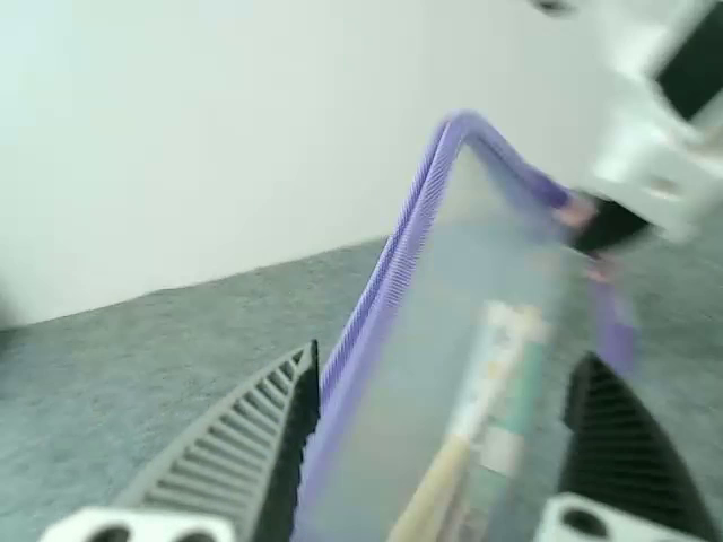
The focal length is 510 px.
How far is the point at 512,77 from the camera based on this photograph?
1.728ft

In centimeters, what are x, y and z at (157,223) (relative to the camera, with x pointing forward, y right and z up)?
(49.5, -19.5, 4.7)

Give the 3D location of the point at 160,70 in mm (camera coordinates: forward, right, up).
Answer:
(434, -168, 170)

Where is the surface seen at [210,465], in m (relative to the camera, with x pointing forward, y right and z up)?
(0.086, -0.025, -0.033)

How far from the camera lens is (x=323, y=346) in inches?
16.83

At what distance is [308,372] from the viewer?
0.377 feet

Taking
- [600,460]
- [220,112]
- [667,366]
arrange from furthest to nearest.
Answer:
[220,112]
[667,366]
[600,460]

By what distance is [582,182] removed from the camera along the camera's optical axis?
0.61 metres

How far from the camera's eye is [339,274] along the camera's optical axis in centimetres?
51.6

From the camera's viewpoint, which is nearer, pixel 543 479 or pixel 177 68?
pixel 543 479

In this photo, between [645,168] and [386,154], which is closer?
[645,168]

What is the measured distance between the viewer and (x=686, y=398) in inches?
13.43

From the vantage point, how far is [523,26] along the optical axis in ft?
1.66

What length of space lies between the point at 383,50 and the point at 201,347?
1.044ft

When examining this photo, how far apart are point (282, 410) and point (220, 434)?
1.3cm

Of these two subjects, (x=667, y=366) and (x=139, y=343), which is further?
(x=139, y=343)

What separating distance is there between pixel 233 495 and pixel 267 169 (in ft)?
1.47

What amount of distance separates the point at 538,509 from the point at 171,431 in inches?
9.90

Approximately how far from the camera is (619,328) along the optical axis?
15.95 inches

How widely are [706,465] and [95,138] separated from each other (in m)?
0.51

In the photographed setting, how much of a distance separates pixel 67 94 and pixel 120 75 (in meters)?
0.05

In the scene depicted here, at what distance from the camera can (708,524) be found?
0.246 feet

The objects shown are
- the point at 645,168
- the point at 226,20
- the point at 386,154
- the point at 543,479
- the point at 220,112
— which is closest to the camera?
the point at 645,168
